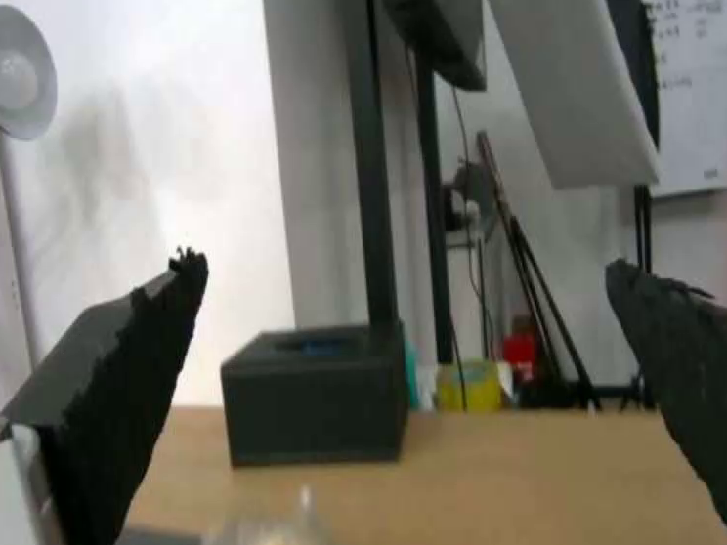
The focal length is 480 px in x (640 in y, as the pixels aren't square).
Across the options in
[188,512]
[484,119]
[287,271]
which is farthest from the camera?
[484,119]

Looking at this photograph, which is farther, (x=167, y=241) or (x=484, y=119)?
(x=484, y=119)

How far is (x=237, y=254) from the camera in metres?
0.727

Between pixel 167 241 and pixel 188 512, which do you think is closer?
pixel 188 512

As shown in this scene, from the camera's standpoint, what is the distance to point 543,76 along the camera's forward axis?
156.6 centimetres

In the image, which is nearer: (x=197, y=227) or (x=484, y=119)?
(x=197, y=227)

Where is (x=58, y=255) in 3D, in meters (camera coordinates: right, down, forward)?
(-0.550, -0.023, 0.847)

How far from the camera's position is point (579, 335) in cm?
266.5

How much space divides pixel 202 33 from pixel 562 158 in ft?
4.455

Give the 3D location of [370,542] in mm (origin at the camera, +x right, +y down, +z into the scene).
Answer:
(7, 186, 432)

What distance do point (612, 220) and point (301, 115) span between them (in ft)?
7.533

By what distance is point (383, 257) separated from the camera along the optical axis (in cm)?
77.7

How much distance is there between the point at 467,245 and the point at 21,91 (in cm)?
158.3

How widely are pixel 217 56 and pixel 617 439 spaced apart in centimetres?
65.3

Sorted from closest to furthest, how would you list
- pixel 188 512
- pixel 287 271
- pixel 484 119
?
pixel 188 512 → pixel 287 271 → pixel 484 119

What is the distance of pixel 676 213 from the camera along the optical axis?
8.025 ft

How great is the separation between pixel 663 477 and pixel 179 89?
734 mm

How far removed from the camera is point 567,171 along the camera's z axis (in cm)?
168.3

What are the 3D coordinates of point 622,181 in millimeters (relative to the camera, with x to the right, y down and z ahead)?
(817, -216, 1479)

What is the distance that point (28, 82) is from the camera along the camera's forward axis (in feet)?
2.065

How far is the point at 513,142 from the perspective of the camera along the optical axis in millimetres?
2656

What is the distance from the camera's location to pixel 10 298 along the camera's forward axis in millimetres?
848

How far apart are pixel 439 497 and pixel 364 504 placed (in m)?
0.076
